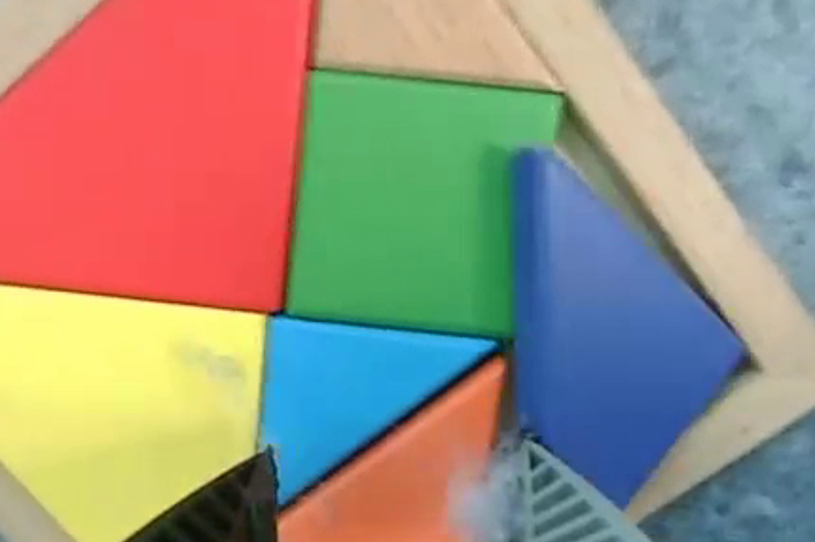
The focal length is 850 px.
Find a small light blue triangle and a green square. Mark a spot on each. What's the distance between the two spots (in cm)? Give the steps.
Small light blue triangle: at (353, 389), depth ≈ 13.0 cm
Green square: at (412, 201), depth ≈ 12.2 cm
Gap across the image ≈ 2.8 cm
Depth gap = 13.0 - 12.2 = 0.8 cm
Distance = √(gap across the image² + depth gap²) = √(2.8² + 0.8²) = 2.9 cm
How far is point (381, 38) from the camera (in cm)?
11.9
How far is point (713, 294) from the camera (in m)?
0.125
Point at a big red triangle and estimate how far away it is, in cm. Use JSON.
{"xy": [137, 127], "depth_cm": 12.3}
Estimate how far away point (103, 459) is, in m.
0.137
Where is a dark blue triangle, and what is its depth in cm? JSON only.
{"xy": [613, 355], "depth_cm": 12.7}
